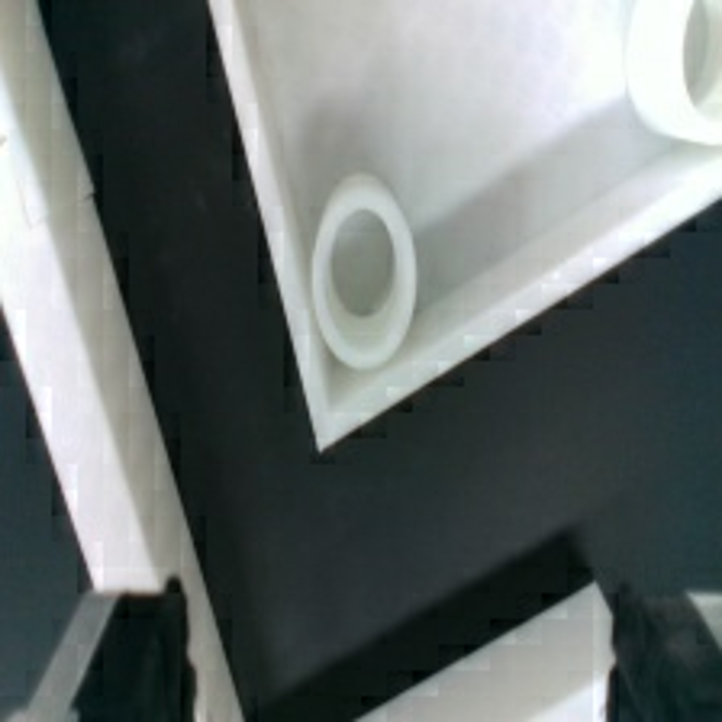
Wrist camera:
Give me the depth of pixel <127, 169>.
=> approx. 17.6cm
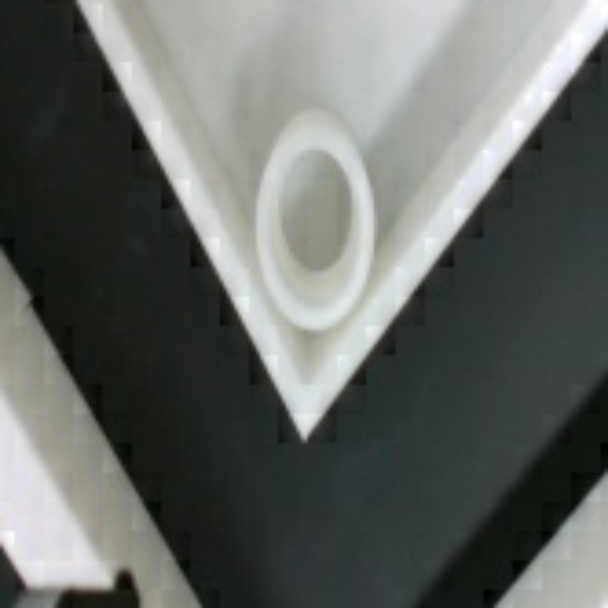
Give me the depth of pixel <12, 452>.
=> approx. 16.9cm
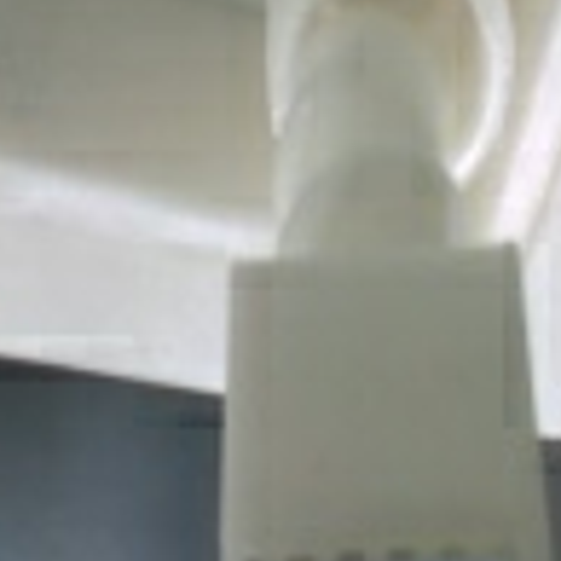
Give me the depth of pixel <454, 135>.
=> approx. 12.6cm
